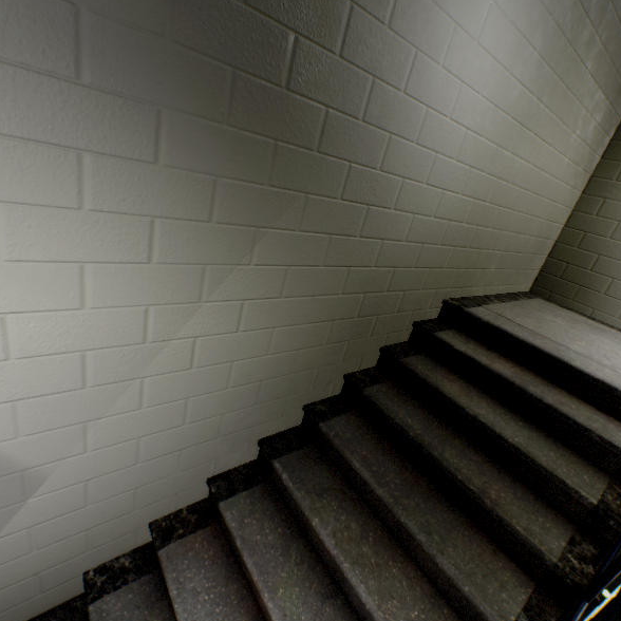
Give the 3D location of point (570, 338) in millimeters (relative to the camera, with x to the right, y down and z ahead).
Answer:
(1969, 210, 2560)

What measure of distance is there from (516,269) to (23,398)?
3.78 metres

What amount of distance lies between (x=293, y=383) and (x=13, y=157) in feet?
5.15

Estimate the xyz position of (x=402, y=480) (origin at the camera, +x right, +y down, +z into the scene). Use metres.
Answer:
(0.50, 0.92, 1.84)

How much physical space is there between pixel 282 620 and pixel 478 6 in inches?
112

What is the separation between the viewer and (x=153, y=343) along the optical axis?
1.35 m

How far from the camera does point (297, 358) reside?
6.35 feet

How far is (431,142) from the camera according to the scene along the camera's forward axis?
176cm

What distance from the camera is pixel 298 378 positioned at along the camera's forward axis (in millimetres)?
2030

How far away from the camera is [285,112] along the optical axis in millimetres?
1233

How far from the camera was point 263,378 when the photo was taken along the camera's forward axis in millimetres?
1843

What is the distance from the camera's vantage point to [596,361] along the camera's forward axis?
7.29 ft

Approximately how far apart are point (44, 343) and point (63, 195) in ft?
1.62

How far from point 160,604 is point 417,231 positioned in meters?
2.41

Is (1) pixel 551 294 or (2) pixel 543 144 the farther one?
(1) pixel 551 294

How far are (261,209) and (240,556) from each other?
172cm

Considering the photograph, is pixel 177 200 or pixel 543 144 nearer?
pixel 177 200

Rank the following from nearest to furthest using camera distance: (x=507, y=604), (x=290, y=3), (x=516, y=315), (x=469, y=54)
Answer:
1. (x=290, y=3)
2. (x=507, y=604)
3. (x=469, y=54)
4. (x=516, y=315)

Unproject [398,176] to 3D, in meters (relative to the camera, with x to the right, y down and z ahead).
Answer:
(0.46, -0.69, 1.74)

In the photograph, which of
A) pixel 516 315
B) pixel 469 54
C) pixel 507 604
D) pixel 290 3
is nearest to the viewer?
pixel 290 3

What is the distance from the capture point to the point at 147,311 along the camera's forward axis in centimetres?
127

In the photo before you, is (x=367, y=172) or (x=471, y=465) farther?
(x=471, y=465)

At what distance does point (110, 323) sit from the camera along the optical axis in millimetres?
1213
